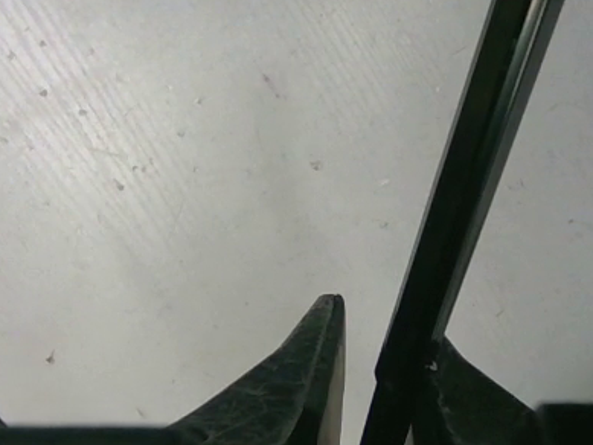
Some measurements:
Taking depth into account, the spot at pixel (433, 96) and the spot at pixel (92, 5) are 6.1 in apart.
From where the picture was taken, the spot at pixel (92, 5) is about 11.6 in away.
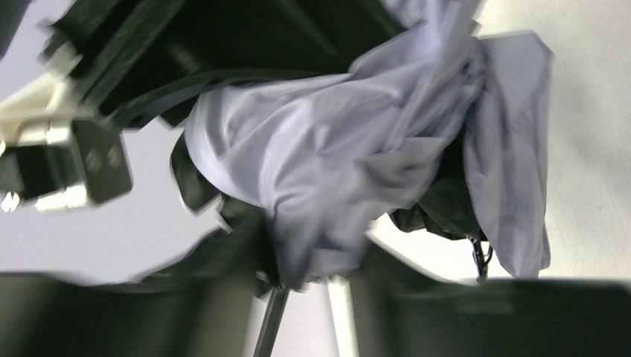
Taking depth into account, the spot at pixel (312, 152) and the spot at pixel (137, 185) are 23.2 in apart.
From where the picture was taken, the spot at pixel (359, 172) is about 4.3 in away.
